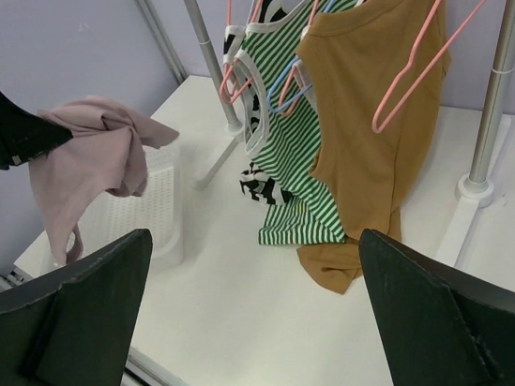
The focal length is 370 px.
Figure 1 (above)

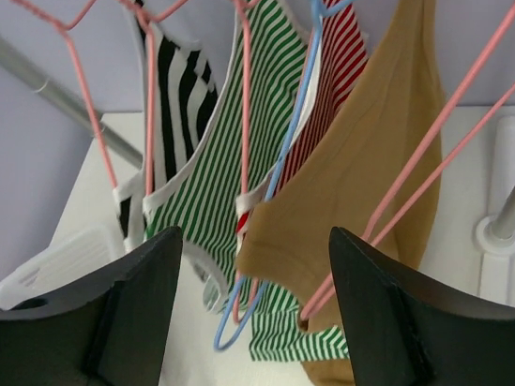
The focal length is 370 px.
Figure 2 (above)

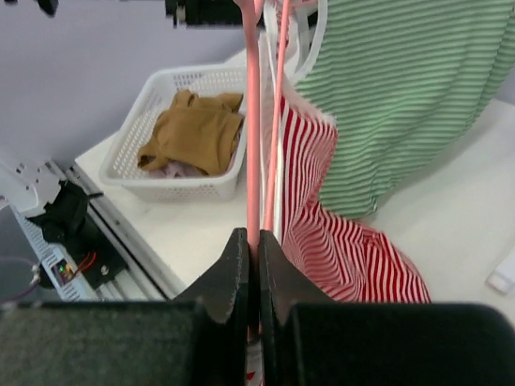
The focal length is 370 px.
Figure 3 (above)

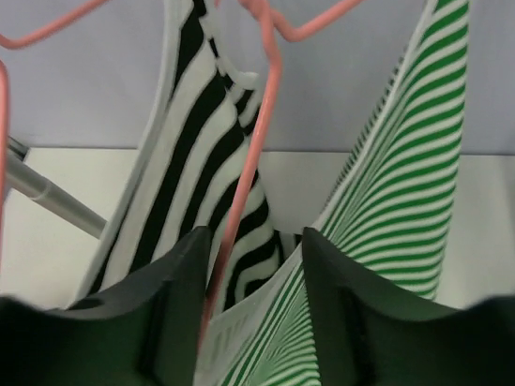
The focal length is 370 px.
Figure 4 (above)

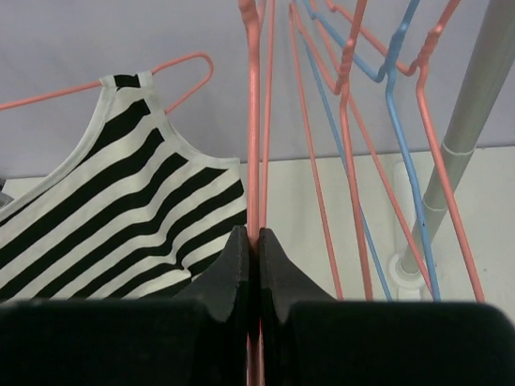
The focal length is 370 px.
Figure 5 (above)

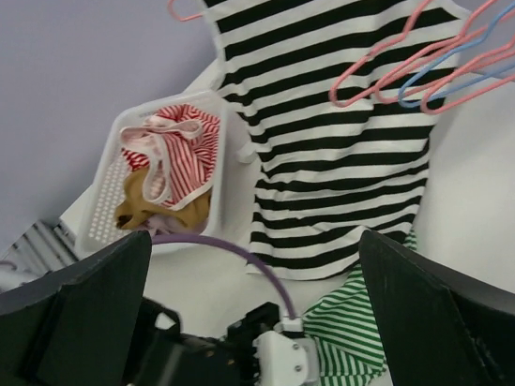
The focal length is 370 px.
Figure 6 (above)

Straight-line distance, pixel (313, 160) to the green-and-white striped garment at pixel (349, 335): 0.273 metres.
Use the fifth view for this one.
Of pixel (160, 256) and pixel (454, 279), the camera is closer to pixel (160, 256).
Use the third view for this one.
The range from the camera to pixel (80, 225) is 0.630 metres.
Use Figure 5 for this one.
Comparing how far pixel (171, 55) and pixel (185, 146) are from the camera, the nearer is pixel (185, 146).
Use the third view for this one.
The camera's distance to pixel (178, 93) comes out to 0.732 metres.
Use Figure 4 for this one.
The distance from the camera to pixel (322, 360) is 0.111 metres.
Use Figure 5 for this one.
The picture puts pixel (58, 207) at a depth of 0.361 metres.
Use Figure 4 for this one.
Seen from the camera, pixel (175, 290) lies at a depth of 0.094 metres.
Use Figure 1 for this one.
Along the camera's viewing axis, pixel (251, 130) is 0.594 metres out.
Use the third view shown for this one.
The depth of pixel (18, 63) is 0.729 metres.
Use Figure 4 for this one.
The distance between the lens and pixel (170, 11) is 0.224 metres.
